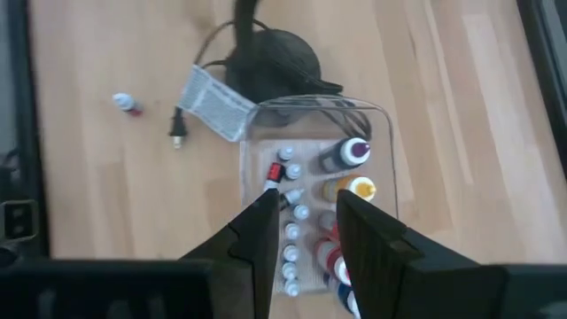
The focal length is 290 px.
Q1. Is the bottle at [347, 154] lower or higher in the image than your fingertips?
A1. higher

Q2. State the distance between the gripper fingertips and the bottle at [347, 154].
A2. 19.5 cm

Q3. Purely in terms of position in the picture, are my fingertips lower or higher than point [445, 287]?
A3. higher

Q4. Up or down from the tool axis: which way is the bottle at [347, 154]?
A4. down

